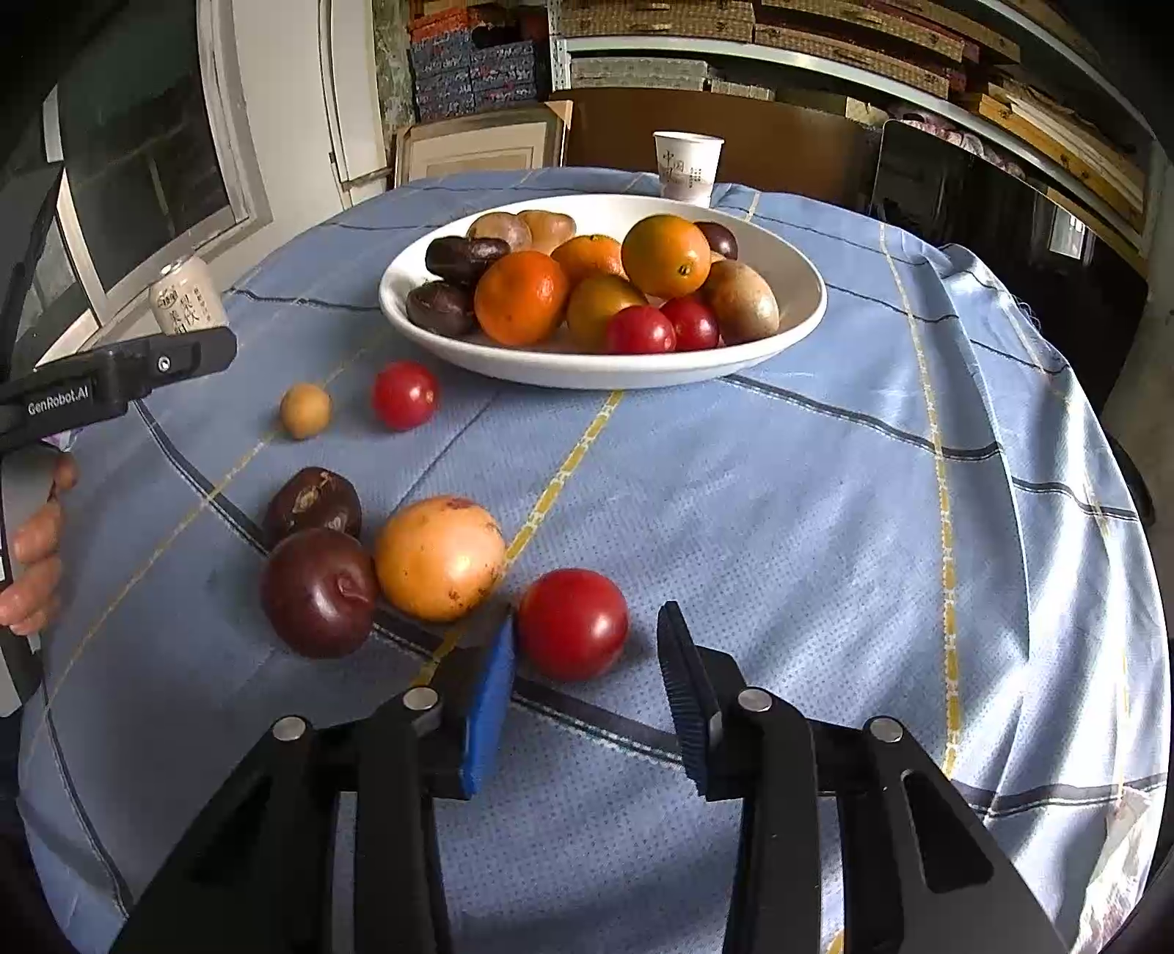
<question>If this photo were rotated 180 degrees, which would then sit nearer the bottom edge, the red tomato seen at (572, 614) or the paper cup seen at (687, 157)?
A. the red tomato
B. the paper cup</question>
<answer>B</answer>
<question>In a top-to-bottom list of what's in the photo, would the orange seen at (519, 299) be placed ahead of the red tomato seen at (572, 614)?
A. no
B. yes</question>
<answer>B</answer>
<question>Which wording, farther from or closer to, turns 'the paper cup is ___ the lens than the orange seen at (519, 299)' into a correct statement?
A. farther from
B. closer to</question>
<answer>A</answer>
